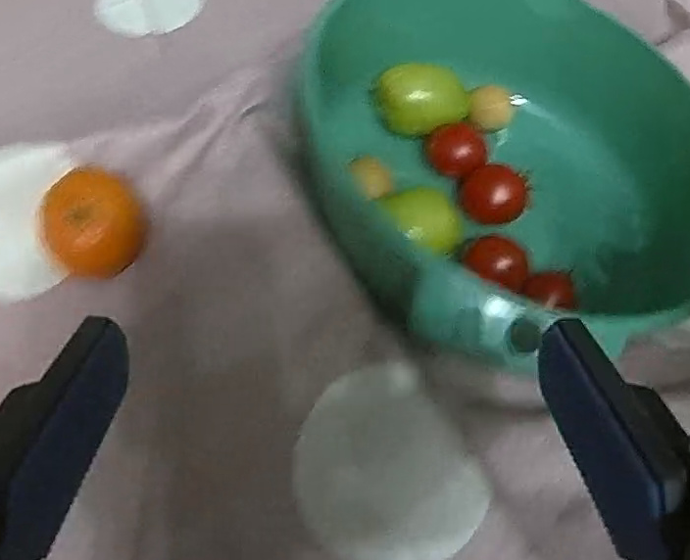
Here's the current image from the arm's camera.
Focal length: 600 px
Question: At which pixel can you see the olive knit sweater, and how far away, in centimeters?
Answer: Not visible

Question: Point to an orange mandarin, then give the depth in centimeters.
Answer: (93, 219), 21.4 cm

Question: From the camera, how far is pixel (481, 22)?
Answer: ~29.8 cm

